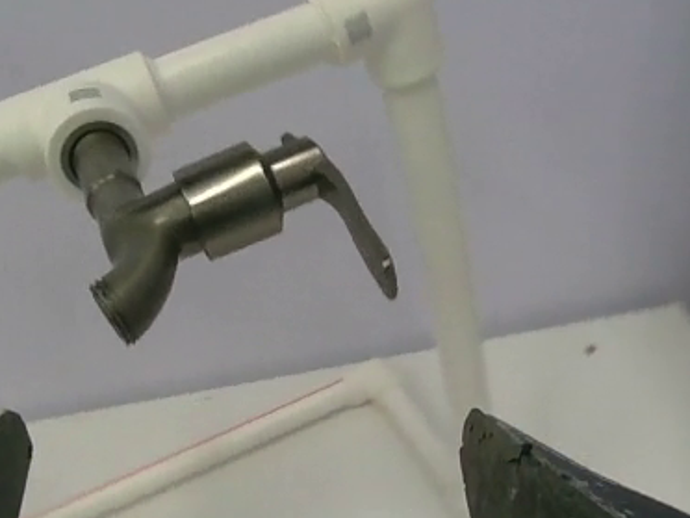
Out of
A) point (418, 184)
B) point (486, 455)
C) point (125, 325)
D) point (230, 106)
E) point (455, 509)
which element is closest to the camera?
point (486, 455)

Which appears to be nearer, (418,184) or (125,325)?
(125,325)

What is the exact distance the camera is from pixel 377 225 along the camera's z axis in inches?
25.97

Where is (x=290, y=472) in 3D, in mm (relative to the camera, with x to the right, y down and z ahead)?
(-47, 183, 608)

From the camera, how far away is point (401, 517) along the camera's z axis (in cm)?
54.8

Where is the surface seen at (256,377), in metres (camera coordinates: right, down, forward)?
(-0.091, 0.123, 0.739)

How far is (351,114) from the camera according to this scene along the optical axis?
0.609 metres

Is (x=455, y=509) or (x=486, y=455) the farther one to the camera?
(x=455, y=509)

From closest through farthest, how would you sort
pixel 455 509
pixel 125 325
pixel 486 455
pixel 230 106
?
pixel 486 455 → pixel 125 325 → pixel 455 509 → pixel 230 106

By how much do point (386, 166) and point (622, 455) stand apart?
0.296 metres

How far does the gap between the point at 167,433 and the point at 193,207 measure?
0.523 m

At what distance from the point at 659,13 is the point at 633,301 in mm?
257

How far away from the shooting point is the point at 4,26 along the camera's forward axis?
1.824ft

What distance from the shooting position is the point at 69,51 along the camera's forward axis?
1.866 ft

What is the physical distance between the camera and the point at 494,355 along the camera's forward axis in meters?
0.691

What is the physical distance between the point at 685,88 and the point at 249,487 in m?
0.474

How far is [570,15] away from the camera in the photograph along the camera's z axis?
581mm

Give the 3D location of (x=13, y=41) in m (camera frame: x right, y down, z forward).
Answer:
(-0.260, -0.170, 0.562)

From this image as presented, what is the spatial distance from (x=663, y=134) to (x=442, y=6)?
0.213 m

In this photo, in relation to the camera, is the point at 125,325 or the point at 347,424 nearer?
the point at 125,325

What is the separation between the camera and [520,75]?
1.971 ft

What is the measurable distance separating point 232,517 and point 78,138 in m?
0.404

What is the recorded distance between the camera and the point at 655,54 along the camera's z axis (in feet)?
1.963
